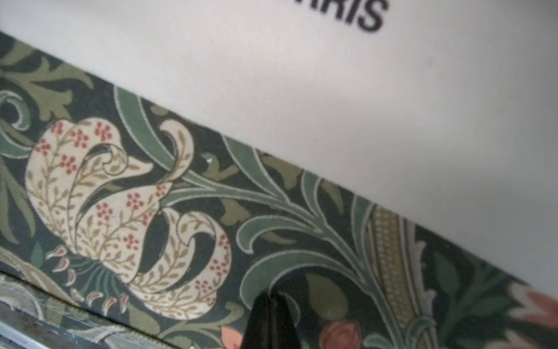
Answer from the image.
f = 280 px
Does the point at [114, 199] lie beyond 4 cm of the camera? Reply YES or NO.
YES
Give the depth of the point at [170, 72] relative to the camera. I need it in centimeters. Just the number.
7.0
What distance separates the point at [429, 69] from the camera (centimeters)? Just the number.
6.0
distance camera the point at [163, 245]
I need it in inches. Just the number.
3.7
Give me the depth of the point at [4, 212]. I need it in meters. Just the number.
0.097
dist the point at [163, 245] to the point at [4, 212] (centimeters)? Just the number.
6.0
